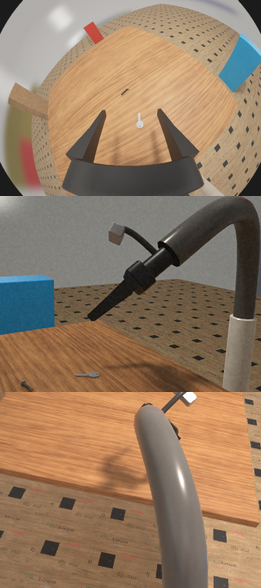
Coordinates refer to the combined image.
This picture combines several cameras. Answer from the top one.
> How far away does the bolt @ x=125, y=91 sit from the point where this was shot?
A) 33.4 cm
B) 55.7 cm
A)
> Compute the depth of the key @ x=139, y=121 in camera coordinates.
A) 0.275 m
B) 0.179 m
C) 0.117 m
A)
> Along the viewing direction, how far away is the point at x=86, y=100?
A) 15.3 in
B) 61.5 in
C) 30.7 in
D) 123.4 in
A)
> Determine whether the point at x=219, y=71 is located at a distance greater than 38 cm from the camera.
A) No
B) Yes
B)
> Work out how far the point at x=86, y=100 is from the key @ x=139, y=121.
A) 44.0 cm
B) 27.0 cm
B)
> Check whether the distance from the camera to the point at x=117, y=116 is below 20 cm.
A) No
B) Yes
A)
